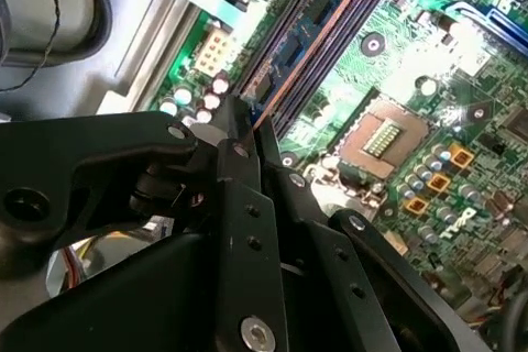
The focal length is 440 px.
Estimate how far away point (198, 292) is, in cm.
7.5
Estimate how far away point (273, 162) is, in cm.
13.6
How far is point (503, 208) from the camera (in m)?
0.26
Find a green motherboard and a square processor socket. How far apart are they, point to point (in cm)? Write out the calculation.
Green motherboard: at (427, 122), depth ≈ 23.1 cm
Square processor socket: at (385, 135), depth ≈ 23.6 cm
Offset in the image plane ≈ 2.2 cm
Depth offset = 23.6 - 23.1 = 0.5 cm
Distance = √(offset in the image plane² + depth offset²) = √(2.2² + 0.5²) = 2.3 cm
